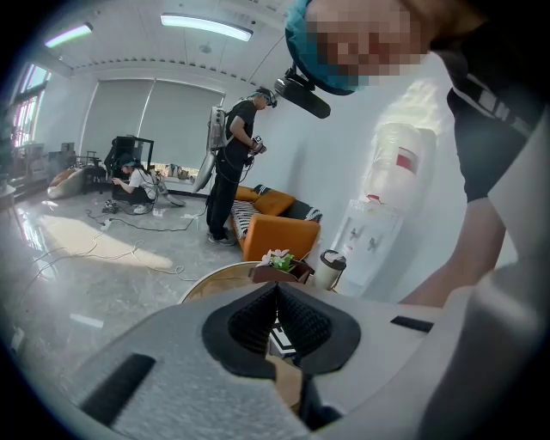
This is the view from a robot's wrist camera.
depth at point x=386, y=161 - 0.519 meters
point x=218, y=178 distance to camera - 1.191 meters
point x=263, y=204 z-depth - 1.583 meters
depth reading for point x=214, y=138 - 1.015 meters
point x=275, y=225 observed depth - 0.953 meters
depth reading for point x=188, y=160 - 2.460 meters
